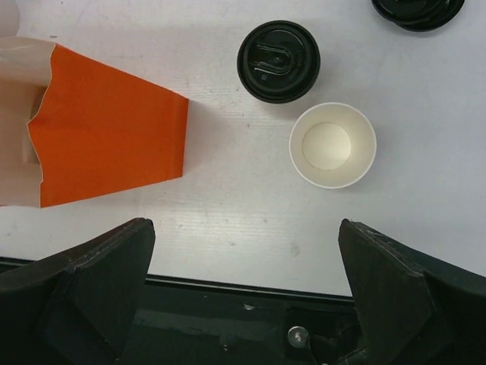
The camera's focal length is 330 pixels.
In photo terms, if a rope tied to the unlidded cup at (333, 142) is pulled leftwards, does the unlidded cup move toward the centre or away from the centre?
=> Toward the centre
For the slowest grab of the unlidded cup, should the gripper parked at the left or right edge of the picture be used?
=> Left
Trimming the image upward from its lower edge, which of the unlidded cup or the black lid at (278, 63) is the last to be trimmed off?
=> The black lid
